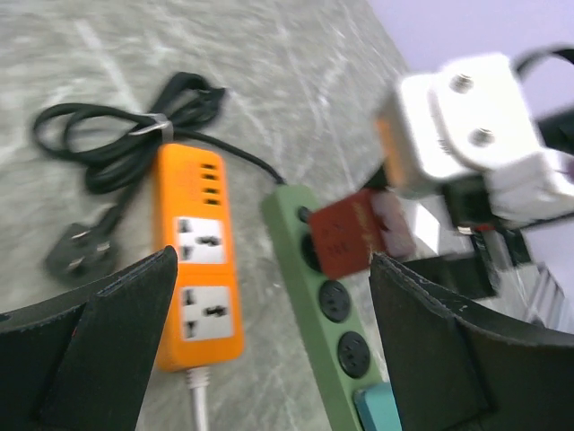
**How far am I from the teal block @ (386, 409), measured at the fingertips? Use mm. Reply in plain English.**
The gap from the gripper tips to the teal block @ (386, 409) is around 167 mm.

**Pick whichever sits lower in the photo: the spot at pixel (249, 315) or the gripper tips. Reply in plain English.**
The spot at pixel (249, 315) is lower in the photo.

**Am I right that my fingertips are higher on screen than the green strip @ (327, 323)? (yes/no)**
Yes.

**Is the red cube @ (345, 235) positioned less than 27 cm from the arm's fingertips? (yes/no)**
yes

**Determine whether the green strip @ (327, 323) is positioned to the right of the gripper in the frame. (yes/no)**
yes

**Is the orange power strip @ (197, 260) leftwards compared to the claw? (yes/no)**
yes

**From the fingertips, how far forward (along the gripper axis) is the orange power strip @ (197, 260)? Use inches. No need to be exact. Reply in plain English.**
Measured along the approach axis, the fingertips are short of the orange power strip @ (197, 260) by 2 in.

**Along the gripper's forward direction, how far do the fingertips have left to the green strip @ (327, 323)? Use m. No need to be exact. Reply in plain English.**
The remaining forward travel before the fingers are even with the green strip @ (327, 323) is 0.03 m.

